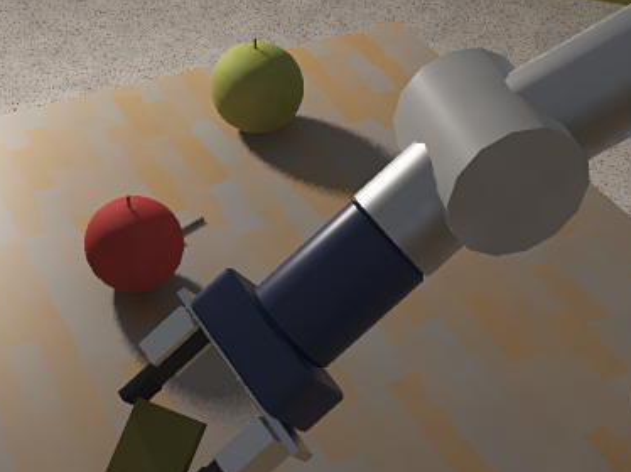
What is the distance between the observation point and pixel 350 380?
0.80 m

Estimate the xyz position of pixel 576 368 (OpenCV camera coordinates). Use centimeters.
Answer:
(18.4, 9.4, 80.3)

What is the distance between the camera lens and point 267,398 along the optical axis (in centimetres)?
59.1

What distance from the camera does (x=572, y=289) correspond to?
87.3 cm

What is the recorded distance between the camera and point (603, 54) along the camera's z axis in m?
0.58

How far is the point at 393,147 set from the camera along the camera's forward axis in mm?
1032

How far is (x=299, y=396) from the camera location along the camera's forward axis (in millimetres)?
593

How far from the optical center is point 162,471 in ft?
2.06

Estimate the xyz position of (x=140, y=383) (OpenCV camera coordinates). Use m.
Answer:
(-0.099, 0.084, 0.647)

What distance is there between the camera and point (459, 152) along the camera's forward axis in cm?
57.5

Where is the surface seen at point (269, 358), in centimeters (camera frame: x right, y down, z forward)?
(-2.4, 6.4, 59.9)

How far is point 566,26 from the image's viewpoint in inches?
100.95
